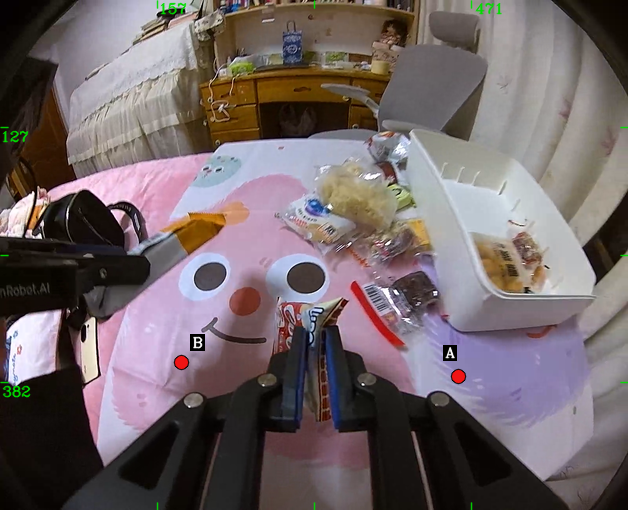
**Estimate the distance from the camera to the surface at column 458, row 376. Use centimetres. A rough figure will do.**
Somewhere near 19 cm.

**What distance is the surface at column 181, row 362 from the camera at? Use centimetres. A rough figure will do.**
Roughly 20 cm.

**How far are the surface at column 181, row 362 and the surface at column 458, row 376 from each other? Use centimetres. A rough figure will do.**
The distance is about 28 cm.

